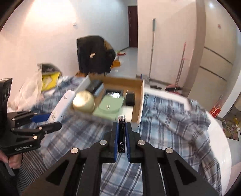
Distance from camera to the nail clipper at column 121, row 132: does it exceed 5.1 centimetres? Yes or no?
yes
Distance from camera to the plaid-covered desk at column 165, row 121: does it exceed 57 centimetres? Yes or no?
no
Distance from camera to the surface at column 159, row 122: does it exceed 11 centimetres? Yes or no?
yes
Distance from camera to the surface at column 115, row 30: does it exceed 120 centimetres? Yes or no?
yes
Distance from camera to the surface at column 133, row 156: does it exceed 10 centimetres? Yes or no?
no
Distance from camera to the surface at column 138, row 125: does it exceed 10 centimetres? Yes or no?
yes
